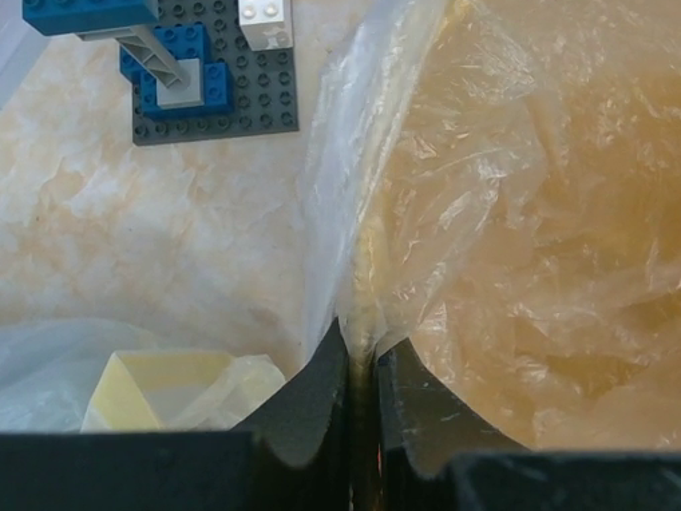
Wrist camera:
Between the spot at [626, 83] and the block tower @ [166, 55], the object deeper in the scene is the block tower @ [166, 55].
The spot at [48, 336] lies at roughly 0.302 m from the camera.
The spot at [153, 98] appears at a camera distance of 0.425 m.
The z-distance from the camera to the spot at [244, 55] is 0.448 m.
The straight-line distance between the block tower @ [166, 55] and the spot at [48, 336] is 0.192 m.
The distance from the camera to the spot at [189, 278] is 0.441 m.
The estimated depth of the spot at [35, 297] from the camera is 0.450 m.
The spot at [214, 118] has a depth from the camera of 0.447 m.
